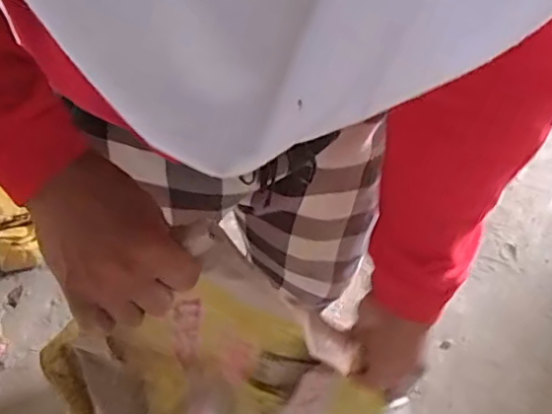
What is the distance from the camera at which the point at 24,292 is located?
1165 mm

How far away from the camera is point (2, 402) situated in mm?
1071

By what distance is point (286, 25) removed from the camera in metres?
0.231

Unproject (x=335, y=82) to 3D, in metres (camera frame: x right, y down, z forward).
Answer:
(0.022, -0.049, 0.228)

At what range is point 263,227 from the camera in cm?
66.8

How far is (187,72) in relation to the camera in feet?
0.740

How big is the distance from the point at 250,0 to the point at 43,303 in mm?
1110

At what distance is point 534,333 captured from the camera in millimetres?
1244

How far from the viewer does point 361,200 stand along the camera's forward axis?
613mm

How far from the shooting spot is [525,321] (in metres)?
1.258

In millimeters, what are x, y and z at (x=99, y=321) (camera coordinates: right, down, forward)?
(-118, 76, 353)

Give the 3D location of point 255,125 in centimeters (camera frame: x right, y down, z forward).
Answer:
(-1.0, -3.4, 24.0)

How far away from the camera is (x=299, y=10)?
23.1 centimetres
